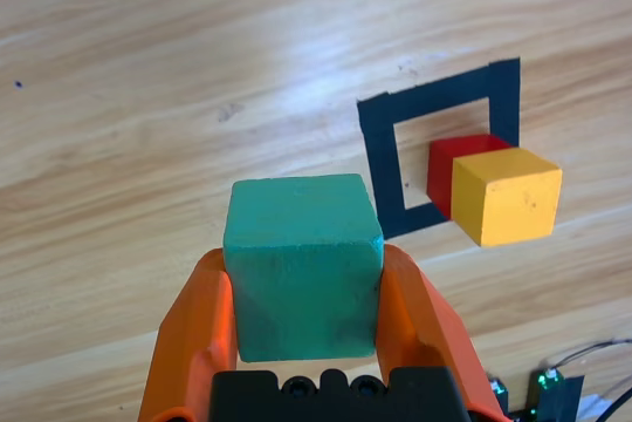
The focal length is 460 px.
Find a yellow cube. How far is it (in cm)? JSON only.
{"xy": [506, 194], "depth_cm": 23.4}
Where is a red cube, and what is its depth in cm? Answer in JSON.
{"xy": [440, 174], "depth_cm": 28.9}
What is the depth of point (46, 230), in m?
0.309
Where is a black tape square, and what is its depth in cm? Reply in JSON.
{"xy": [383, 151], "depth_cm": 30.2}
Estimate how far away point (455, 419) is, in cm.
7.4
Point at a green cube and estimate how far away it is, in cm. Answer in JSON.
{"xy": [303, 261], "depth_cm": 12.5}
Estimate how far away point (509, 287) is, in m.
0.366
